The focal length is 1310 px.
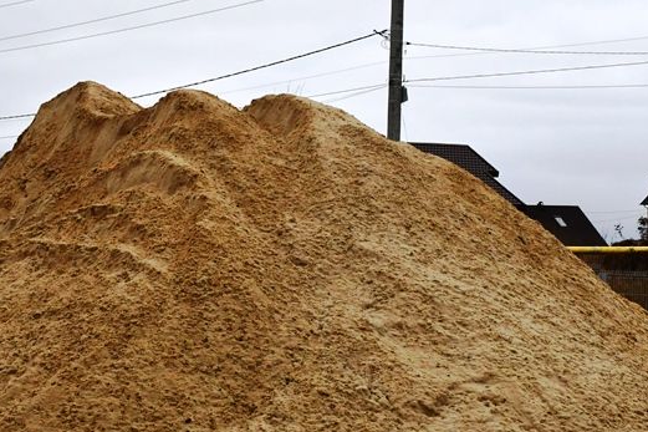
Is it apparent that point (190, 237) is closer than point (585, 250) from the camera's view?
Yes

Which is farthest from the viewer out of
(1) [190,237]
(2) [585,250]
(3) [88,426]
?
(2) [585,250]

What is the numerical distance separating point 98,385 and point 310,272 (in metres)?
2.05

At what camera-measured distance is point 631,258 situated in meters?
19.5

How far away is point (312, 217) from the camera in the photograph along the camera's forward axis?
1110 centimetres

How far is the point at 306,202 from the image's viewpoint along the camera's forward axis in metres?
11.3

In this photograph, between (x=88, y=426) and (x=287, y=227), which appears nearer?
(x=88, y=426)

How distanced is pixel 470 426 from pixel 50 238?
4.57 m

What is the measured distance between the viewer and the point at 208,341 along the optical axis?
31.7ft

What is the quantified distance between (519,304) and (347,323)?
1577 mm

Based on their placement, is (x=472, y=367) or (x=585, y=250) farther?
(x=585, y=250)

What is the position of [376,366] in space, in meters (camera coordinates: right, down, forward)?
(0.37, 1.08, 9.34)

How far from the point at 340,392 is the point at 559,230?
54.3 meters

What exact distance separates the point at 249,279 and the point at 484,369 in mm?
1982

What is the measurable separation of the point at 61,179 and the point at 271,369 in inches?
189

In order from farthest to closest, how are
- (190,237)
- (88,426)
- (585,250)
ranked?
1. (585,250)
2. (190,237)
3. (88,426)

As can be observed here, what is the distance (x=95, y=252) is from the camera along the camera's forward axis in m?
10.9

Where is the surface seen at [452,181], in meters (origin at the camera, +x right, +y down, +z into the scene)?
(1.20, -0.33, 12.42)

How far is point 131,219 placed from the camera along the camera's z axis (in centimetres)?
1114

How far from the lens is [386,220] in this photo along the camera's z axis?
36.4 feet

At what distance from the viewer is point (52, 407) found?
916 cm

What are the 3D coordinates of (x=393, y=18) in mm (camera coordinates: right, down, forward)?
(1395, -3981, 26623)

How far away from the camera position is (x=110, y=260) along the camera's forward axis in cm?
1065
